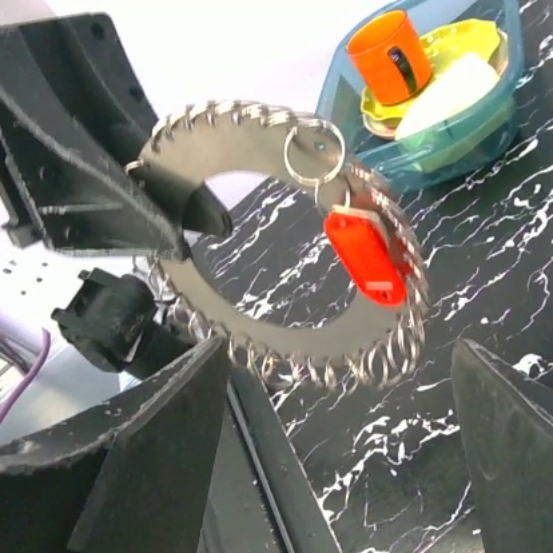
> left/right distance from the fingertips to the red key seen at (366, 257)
1 cm to the right.
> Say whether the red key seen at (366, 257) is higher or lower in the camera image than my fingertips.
Higher.
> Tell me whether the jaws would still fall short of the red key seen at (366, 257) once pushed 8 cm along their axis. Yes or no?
No.
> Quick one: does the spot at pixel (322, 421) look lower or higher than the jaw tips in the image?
Lower.
